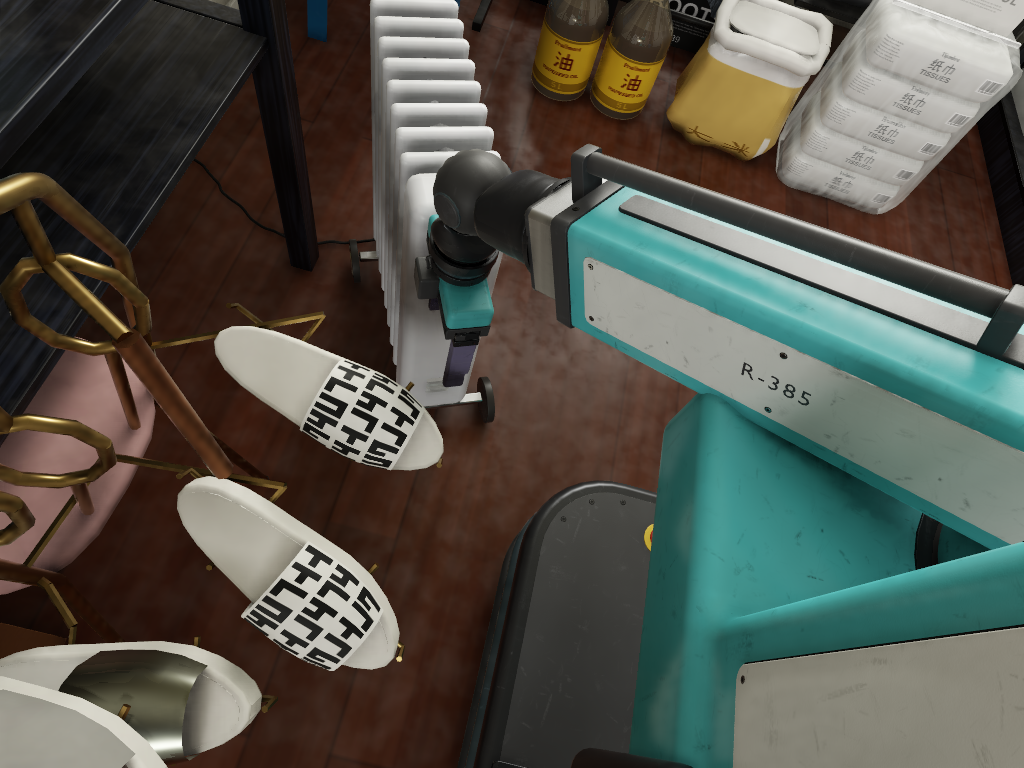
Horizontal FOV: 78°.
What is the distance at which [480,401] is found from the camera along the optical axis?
1206 millimetres

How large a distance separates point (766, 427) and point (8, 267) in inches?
29.18

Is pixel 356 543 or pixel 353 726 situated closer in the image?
pixel 353 726

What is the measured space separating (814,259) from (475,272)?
1.064ft

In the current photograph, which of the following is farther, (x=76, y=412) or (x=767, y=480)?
(x=76, y=412)

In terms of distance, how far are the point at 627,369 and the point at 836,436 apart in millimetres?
1012

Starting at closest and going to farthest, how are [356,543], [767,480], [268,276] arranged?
[767,480], [356,543], [268,276]

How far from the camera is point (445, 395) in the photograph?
3.747ft

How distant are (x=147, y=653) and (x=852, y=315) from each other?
606 millimetres

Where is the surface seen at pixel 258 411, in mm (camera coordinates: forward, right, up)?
(1182, -472, -51)

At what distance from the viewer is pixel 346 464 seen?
1166 millimetres

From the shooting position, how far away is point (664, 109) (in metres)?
1.800

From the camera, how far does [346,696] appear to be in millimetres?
997

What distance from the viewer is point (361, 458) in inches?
25.13

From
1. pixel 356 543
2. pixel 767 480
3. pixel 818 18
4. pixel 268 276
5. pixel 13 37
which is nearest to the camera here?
pixel 767 480

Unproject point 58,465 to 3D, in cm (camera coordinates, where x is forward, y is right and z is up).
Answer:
(67.0, -47.9, -8.6)

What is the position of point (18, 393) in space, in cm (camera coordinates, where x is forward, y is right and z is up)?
(59.9, -46.6, -0.9)

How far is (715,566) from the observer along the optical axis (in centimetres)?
36.4

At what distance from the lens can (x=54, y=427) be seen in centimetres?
45.5

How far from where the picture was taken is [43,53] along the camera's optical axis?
19.97 inches

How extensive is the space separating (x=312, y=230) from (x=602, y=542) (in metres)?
0.833

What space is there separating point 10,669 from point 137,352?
1.182 ft

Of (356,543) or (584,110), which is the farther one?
(584,110)
